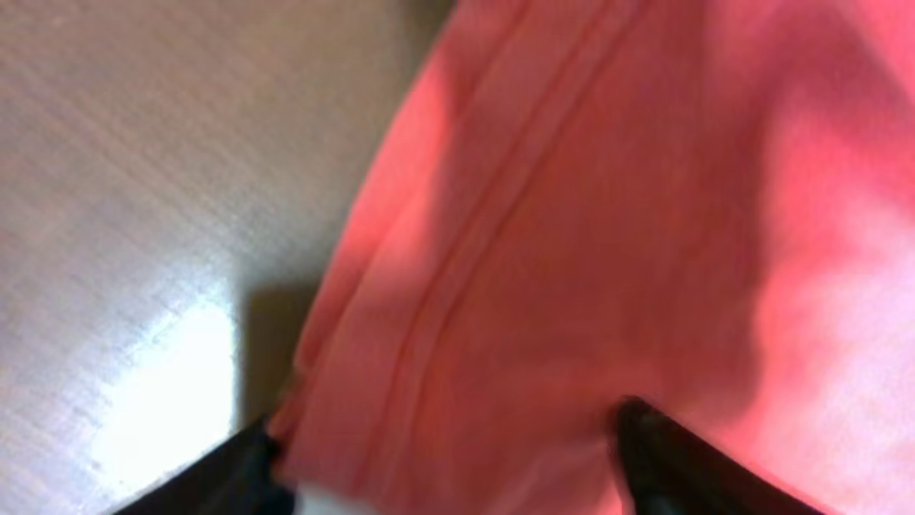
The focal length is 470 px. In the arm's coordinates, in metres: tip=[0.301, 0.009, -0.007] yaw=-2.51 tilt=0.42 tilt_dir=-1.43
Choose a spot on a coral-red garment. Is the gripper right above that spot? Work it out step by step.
Coral-red garment: pixel (631, 233)
Going straight down, the gripper lands at: (453, 416)
Offset right in the image ≈ 0.038 m
Offset up in the image ≈ 0.039 m
Image right, in the arm's axes = (cos(yaw), sin(yaw)) = (cos(-2.51), sin(-2.51)) = (-0.807, -0.590)
Image up, in the arm's axes = (-sin(yaw), cos(yaw)) = (0.590, -0.807)
Move = offset right · image right + offset up · image up = 0.038 · (-0.807, -0.590) + 0.039 · (0.590, -0.807) = (-0.008, -0.054) m
New position = tip + move = (0.301, 0.009) + (-0.008, -0.054) = (0.293, -0.045) m
Length of the move = √((-0.008)² + (-0.054)²) = 0.055 m
Lined up (within 0.02 m)? 0.055 ≥ 0.02, so no
